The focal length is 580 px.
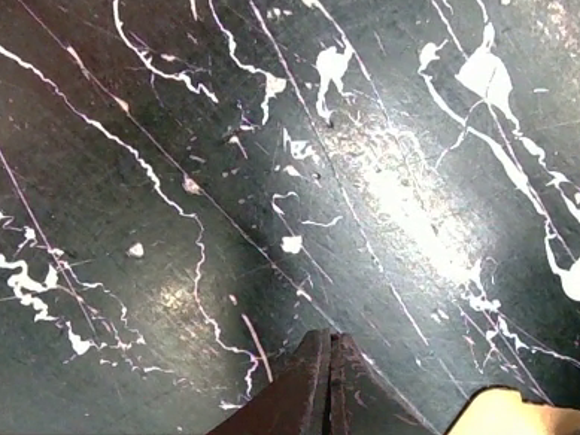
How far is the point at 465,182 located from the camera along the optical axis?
0.611ft

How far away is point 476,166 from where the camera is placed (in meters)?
0.18

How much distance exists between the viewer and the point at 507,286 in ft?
0.63

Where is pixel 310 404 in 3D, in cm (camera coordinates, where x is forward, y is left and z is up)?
(9.3, -0.3, -3.1)

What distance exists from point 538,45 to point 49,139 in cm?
15.1

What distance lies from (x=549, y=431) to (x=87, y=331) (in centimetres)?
16.7

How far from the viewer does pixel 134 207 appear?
0.18 m

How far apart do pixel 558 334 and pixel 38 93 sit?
7.31 inches

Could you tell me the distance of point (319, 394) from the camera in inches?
3.85

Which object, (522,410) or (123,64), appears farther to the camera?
(522,410)

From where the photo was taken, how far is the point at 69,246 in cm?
18.5

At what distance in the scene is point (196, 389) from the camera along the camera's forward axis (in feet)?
0.64

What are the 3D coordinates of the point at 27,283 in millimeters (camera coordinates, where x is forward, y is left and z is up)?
(187, 82, -21)

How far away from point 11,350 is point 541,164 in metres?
0.18

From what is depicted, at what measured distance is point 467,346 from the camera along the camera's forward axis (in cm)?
19.6

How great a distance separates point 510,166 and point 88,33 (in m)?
0.13

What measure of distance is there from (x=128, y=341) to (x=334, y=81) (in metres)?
0.11

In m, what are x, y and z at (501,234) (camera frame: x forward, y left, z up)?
(0.190, -0.071, -0.006)

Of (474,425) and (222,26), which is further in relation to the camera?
(474,425)

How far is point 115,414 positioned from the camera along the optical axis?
0.639ft
